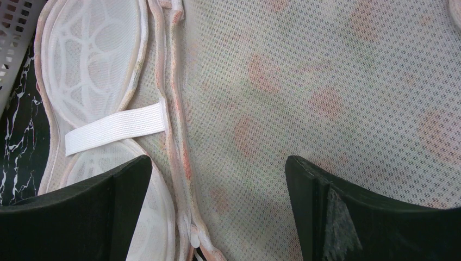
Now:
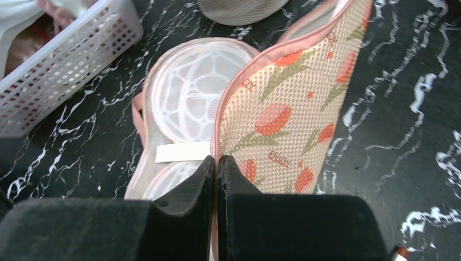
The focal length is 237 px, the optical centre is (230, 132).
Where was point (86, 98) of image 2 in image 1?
[20, 102]
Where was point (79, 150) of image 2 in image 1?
[29, 165]
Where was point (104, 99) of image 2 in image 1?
[34, 98]
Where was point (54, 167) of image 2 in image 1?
[16, 189]
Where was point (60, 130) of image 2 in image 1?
[10, 146]
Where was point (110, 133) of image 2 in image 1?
[48, 137]
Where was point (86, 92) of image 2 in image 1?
[18, 96]
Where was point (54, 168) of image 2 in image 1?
[16, 190]
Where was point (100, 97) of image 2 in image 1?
[31, 96]
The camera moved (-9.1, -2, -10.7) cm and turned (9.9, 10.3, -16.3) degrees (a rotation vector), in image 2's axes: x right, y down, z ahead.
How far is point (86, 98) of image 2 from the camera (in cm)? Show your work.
In image 1: (20, 102)
Lens distortion: small
With the camera's turn undone = (20, 102) rotated by (-9.9, -10.3, 16.3) degrees = (-46, 67)
Parallax in x = -46 - 86 = -132 px
Pixels from centre = -46 - 230 = -276 px
Depth = (focal length · move right - pixels from centre · move ahead) / parallax = (237 · (-9.1) - (-276) · (-10.7)) / (-132) = (-2156.7 - 2953.2) / (-132) = -5109.9 / (-132) = 38.7 cm
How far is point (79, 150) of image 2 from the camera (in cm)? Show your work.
In image 1: (29, 165)
Lens distortion: small
With the camera's turn undone = (29, 165) rotated by (-9.9, -10.3, 16.3) degrees = (-72, 140)
Parallax in x = -72 - 79 = -151 px
Pixels from centre = -72 - 230 = -302 px
Depth = (focal length · move right - pixels from centre · move ahead) / parallax = (237 · (-9.1) - (-302) · (-10.7)) / (-151) = (-2156.7 - 3231.4) / (-151) = -5388.1 / (-151) = 35.7 cm
